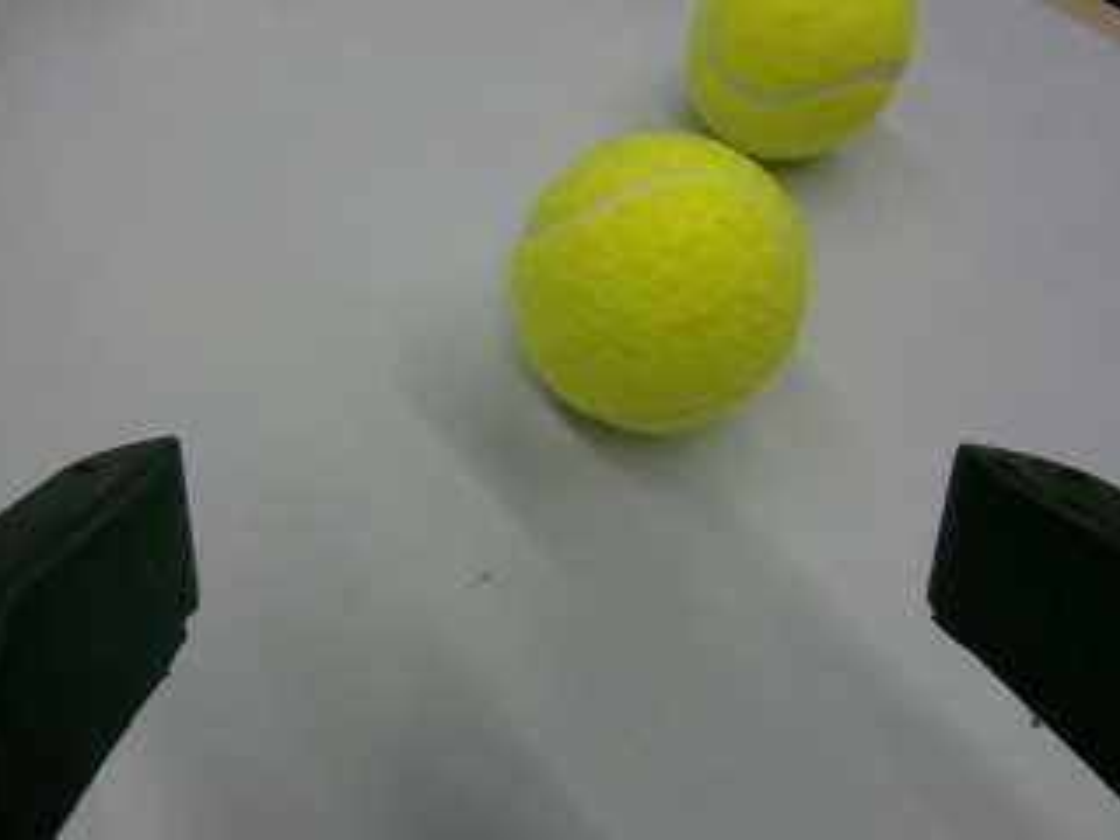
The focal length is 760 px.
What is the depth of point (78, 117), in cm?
23.2
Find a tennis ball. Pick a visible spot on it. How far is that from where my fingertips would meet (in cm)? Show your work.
Where the fingertips would meet: at (555, 463), depth ≈ 11.2 cm
Tennis ball: at (659, 253), depth ≈ 14.4 cm
Forward = object depth - fingertip depth = 14.4 - 11.2 = 3.2 cm
Right of the fingertips ≈ 2.2 cm
Down from the fingertips ≈ -3.8 cm
Total distance = √(forward² + right² + down²) = √(3.2² + 2.2² + (-3.8)²) = 5.4 cm
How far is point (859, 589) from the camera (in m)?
0.176
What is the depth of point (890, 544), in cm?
18.4
